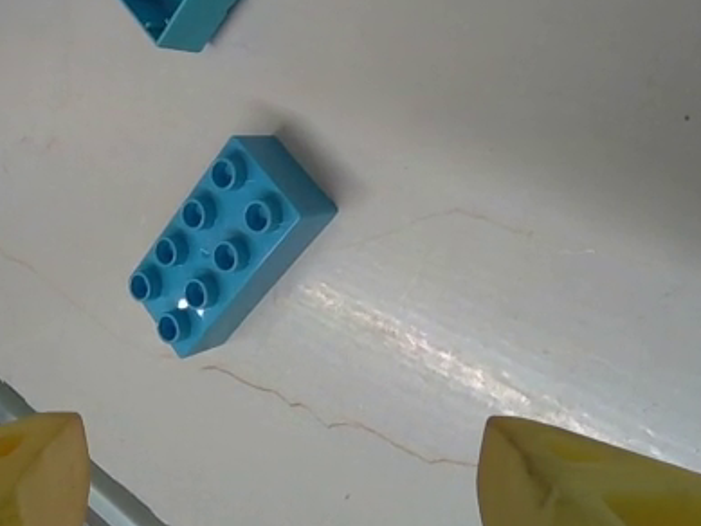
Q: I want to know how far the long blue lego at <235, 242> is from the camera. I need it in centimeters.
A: ~19.2 centimeters.
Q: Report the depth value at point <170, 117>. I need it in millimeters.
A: ~225 millimeters.
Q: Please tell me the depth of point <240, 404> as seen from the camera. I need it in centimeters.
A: ~22.8 centimeters.
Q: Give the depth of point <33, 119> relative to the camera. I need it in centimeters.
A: ~26.2 centimeters.
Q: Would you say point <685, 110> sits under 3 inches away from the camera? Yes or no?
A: No.
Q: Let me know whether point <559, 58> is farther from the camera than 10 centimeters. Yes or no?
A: Yes.
